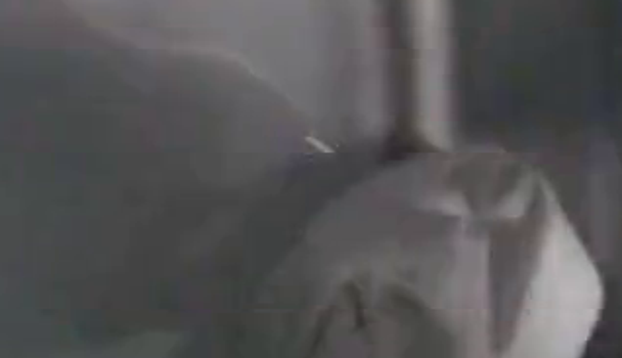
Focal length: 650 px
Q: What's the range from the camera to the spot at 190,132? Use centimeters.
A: 26.9
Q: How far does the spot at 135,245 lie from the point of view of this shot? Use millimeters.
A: 267
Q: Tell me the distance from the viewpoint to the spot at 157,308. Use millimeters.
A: 274
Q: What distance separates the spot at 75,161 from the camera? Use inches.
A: 10.0
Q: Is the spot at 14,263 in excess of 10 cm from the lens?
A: Yes.
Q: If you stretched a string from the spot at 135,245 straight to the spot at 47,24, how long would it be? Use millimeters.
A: 91
